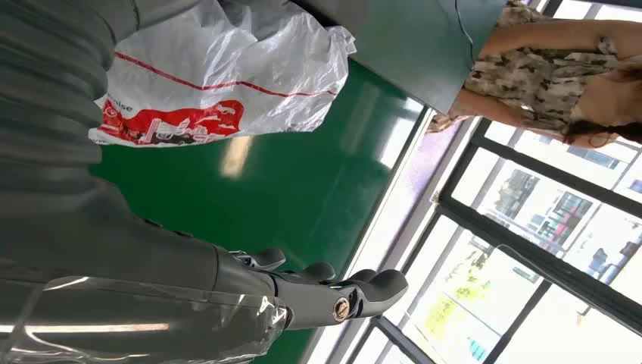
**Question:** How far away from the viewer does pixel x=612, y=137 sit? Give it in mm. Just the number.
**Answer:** 786

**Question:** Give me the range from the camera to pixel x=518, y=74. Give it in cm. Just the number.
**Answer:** 84.0

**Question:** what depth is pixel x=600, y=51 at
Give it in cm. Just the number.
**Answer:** 76.3

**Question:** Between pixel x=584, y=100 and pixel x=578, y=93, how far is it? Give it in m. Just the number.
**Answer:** 0.022

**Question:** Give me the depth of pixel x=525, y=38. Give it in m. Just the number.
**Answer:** 0.818

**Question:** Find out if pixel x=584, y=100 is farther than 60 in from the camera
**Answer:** no

